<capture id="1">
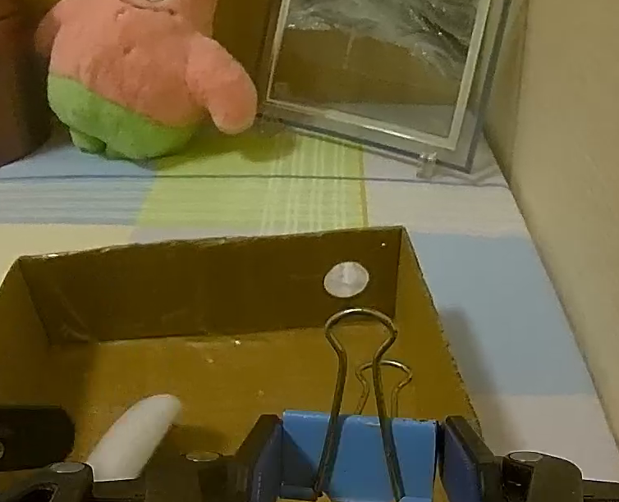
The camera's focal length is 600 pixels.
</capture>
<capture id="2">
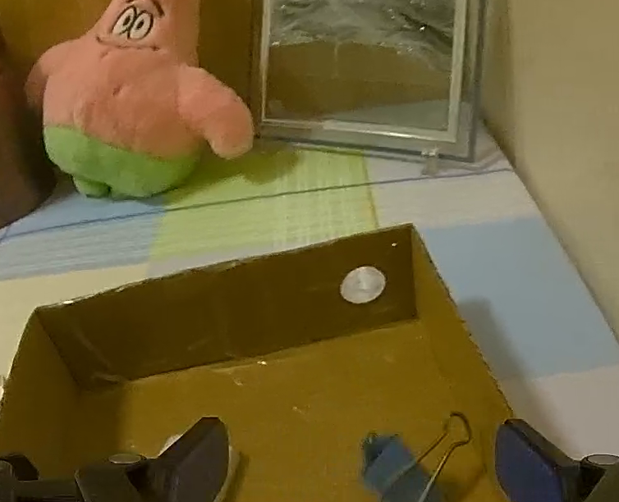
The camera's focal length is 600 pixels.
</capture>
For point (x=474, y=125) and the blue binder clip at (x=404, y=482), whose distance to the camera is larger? point (x=474, y=125)
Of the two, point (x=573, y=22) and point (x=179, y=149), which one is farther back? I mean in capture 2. point (x=179, y=149)
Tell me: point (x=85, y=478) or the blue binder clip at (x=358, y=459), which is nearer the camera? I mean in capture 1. point (x=85, y=478)
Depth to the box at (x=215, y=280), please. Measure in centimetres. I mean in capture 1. 32.3 cm
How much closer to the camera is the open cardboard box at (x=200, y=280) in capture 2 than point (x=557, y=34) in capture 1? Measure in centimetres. 6.1 cm
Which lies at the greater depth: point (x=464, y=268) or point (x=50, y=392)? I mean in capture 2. point (x=464, y=268)
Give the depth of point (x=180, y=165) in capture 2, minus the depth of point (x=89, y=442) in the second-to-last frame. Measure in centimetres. 22.2 cm
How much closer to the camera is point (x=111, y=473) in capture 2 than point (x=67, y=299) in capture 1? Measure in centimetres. 22.9 cm
